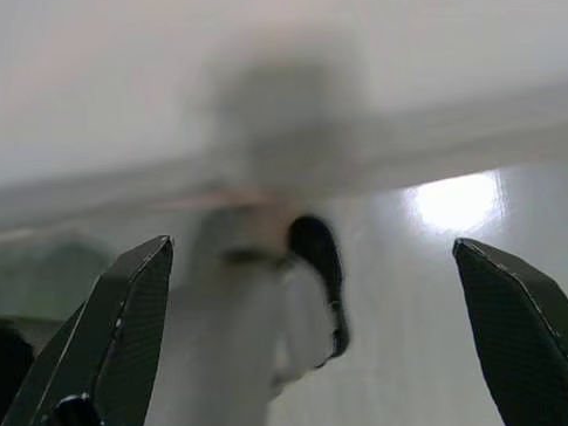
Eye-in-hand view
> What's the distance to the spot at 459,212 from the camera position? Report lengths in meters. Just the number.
0.576
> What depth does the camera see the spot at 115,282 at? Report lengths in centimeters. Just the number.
8.5
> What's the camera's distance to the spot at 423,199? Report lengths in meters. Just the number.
0.581
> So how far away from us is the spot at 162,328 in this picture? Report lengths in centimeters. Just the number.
10.3
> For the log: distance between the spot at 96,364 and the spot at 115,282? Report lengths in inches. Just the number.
0.7
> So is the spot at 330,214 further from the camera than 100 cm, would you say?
no
